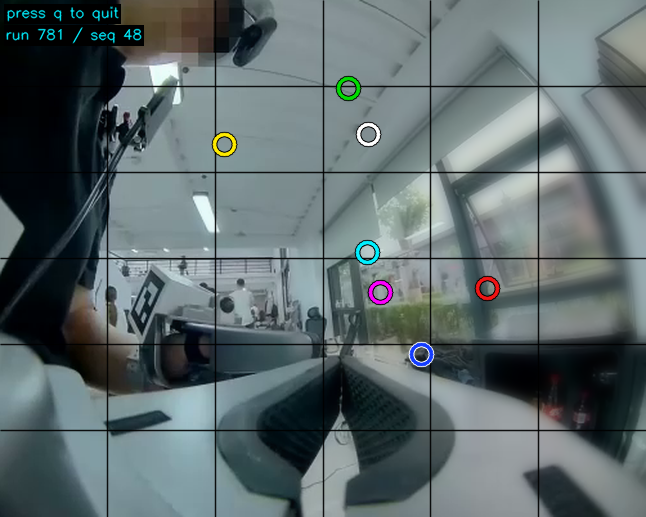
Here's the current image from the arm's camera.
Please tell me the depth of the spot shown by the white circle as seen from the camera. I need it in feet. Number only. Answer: 5.4
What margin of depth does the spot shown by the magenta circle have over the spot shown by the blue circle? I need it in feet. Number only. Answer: 2.8
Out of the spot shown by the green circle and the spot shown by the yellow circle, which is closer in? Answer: spot shown by the green circle
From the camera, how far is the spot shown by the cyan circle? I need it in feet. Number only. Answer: 7.9
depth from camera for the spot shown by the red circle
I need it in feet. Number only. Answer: 3.3
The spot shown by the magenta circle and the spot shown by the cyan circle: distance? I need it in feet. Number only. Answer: 1.7
